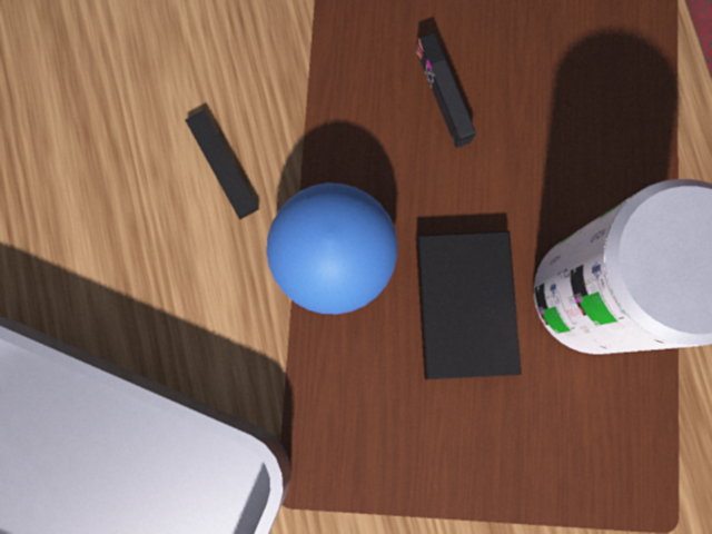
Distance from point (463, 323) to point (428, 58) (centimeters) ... 14.7
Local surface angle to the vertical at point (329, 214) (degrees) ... 69
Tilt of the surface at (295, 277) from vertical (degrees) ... 41
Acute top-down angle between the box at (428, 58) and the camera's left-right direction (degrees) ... 69
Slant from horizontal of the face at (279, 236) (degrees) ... 50
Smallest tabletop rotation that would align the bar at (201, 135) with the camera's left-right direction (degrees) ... 61
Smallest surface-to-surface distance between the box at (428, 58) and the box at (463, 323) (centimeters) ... 5.2
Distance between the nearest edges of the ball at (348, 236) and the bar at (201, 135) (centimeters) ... 2.4
